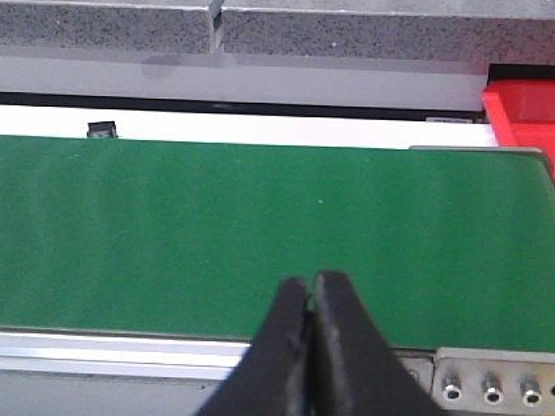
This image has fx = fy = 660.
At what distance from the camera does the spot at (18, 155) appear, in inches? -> 14.6 in.
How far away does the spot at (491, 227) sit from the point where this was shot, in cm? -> 30.6 cm.
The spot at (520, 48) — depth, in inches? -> 19.4 in.
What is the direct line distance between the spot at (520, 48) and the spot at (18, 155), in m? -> 0.365 m.
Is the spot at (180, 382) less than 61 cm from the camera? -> Yep.
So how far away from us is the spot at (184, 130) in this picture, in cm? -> 54.2 cm.
